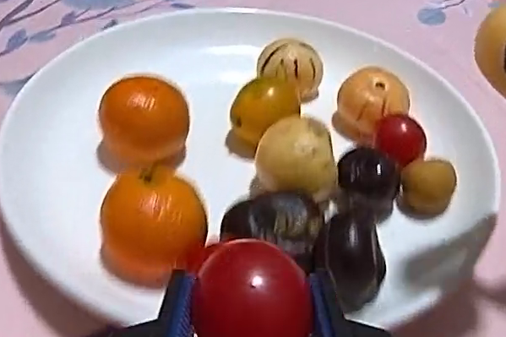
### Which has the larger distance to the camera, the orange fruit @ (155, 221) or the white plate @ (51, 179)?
the white plate

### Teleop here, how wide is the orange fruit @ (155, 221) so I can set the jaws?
about 4.9 cm

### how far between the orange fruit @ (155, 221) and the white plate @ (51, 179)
about 8.2 cm

